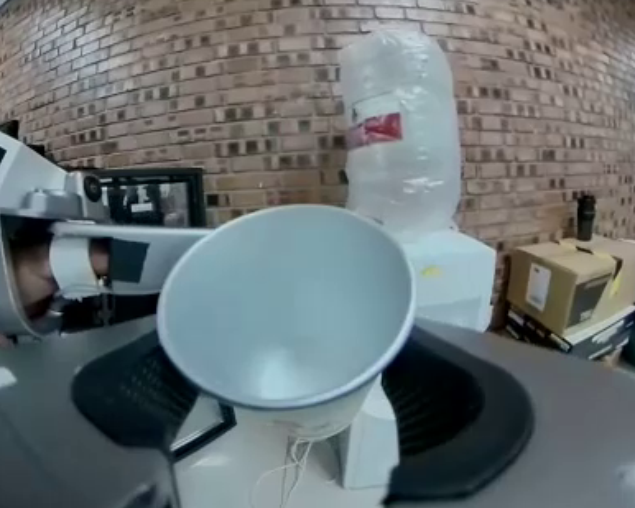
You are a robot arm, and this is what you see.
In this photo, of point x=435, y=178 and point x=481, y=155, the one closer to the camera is point x=435, y=178.
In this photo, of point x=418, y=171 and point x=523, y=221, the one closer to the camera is point x=418, y=171.
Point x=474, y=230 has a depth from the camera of 88.5 cm.
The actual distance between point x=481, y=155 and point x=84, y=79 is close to 166.6 cm.
